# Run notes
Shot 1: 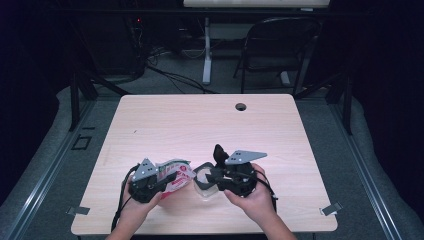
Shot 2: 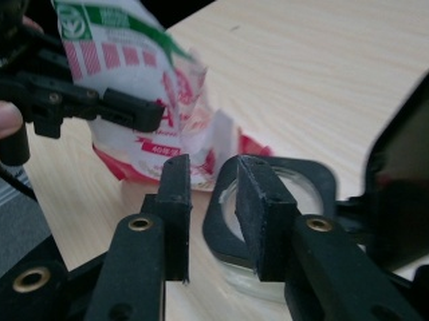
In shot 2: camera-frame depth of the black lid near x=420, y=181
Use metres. 0.117 meters.
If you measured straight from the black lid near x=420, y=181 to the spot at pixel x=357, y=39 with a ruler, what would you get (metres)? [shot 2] 0.350 meters.
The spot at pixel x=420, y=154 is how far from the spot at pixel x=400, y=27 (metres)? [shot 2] 0.369 meters.
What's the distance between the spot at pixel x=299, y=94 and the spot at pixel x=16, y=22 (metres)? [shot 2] 0.290 meters.
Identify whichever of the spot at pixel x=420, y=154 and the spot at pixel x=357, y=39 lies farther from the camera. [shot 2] The spot at pixel x=357, y=39.
